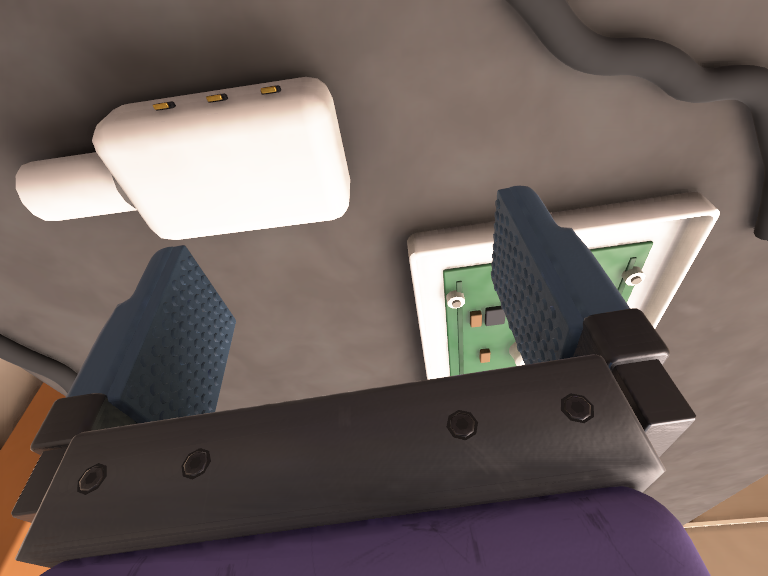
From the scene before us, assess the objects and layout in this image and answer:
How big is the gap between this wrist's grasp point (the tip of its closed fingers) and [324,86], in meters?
0.085

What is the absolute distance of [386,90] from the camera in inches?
6.99

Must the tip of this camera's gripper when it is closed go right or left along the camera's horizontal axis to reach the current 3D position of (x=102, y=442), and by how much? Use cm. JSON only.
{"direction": "left", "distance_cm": 3.8}

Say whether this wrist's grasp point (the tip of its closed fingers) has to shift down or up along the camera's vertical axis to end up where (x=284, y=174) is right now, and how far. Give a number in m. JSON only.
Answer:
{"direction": "up", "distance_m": 0.040}

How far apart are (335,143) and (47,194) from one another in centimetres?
13.1

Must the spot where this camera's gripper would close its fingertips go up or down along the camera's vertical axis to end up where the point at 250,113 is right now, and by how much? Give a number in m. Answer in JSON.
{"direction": "up", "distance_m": 0.059}

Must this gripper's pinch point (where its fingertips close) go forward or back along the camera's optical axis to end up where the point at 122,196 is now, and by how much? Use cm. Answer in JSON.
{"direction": "forward", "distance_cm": 4.6}

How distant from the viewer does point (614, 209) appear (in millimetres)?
221

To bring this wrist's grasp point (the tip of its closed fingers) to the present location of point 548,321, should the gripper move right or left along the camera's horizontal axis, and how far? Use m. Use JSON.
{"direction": "right", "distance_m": 0.048}

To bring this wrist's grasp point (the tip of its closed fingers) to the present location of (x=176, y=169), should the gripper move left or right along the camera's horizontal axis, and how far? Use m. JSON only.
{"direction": "left", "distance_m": 0.076}

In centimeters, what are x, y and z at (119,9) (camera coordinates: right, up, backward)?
(-10.3, 10.8, -15.2)

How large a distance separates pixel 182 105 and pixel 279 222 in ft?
0.197

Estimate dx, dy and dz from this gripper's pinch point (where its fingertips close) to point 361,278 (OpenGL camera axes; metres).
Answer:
(-0.004, -0.002, -0.133)

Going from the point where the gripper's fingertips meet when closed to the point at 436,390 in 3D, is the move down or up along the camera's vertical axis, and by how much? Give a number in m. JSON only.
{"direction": "down", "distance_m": 0.026}

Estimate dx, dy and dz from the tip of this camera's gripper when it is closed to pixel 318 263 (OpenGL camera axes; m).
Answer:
(-0.031, 0.007, -0.122)

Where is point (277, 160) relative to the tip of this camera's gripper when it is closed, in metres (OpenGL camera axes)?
(-0.033, 0.044, -0.032)

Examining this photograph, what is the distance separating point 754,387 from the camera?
399mm

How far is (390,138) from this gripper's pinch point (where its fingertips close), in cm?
9.2

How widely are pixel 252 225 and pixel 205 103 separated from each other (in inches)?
2.13

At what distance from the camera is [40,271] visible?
0.249m
